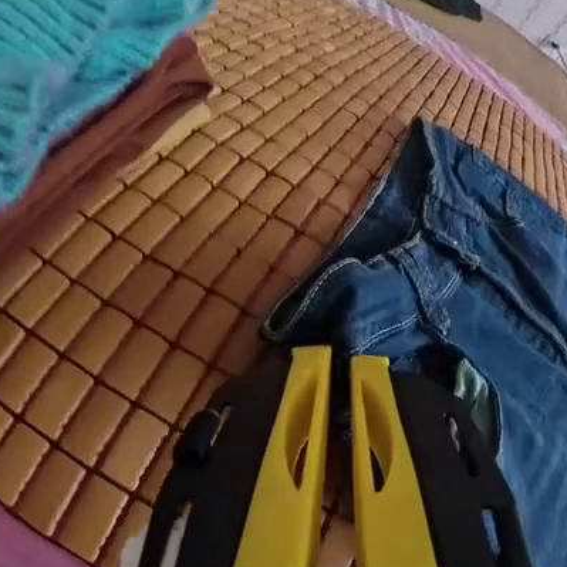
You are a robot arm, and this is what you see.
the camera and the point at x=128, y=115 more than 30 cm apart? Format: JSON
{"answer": false}
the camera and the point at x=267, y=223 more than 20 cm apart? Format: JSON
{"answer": true}
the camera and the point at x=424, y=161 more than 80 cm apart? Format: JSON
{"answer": false}
